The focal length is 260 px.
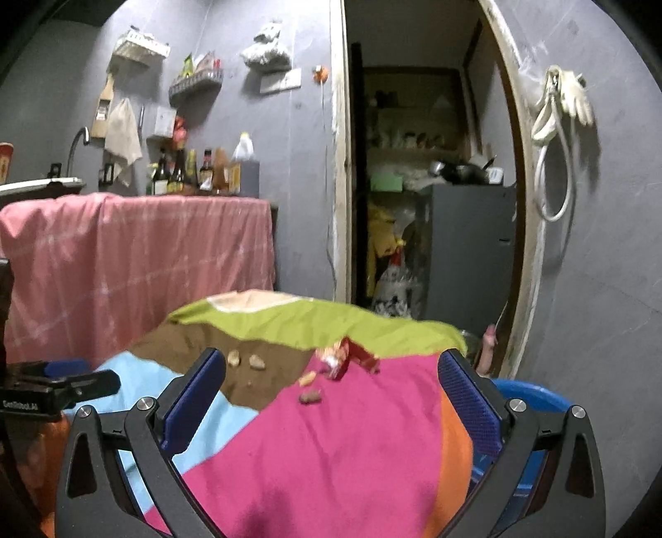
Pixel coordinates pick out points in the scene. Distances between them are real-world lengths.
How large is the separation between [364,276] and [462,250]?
2.253ft

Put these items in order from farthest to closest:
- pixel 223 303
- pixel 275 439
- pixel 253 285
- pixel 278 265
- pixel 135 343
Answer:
pixel 278 265, pixel 253 285, pixel 223 303, pixel 135 343, pixel 275 439

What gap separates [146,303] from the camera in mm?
372

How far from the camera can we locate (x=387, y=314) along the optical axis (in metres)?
1.587

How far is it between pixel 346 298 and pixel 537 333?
774 mm

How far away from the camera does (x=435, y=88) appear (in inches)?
63.59

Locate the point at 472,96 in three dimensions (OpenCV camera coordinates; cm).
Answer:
(114.2, -141.7, 139.4)

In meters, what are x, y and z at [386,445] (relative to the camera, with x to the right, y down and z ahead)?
(0.050, 0.144, 0.177)

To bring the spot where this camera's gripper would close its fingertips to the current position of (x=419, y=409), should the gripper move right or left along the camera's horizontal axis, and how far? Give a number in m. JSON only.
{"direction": "right", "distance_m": 0.088}

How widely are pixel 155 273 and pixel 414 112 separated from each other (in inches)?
85.82

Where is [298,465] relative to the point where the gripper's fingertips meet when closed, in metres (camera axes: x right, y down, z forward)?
(-0.024, 0.111, 0.027)

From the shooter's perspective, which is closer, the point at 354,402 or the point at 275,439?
the point at 275,439

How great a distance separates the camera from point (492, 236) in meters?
1.026

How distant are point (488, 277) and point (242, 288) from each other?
108.9 centimetres

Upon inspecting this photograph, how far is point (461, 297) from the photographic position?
3.677 ft

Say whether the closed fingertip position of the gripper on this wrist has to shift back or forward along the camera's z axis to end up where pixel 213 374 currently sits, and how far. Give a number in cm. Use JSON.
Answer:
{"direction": "back", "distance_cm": 3.6}

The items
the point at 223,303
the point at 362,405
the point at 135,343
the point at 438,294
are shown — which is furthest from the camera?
the point at 438,294

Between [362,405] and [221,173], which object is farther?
[221,173]

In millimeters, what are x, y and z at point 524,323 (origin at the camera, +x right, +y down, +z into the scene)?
(736, 180, 734)

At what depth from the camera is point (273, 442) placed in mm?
178

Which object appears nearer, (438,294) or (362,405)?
(362,405)

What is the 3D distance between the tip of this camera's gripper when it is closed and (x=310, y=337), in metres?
0.263

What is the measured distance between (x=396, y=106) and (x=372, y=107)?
0.657ft

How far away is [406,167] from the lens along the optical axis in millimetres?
1866

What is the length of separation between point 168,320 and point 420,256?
1332 millimetres

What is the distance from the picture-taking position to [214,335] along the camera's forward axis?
0.368 m

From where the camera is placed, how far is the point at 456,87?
1510mm
